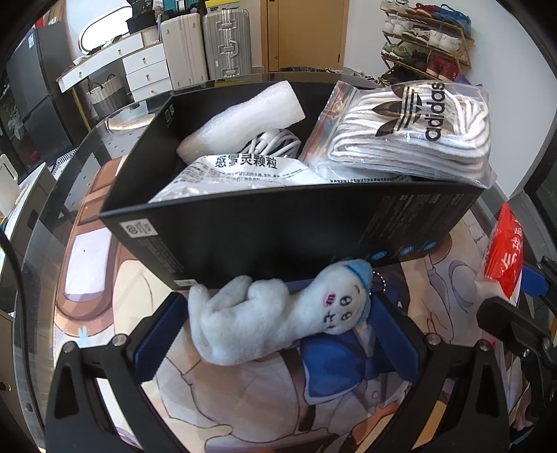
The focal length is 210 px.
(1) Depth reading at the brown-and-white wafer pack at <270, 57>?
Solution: I'd need a view that shows the brown-and-white wafer pack, and this one doesn't.
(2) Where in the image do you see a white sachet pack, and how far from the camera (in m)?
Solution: <240, 174>, 0.106 m
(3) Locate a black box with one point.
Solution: <279, 227>
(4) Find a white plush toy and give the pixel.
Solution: <265, 317>
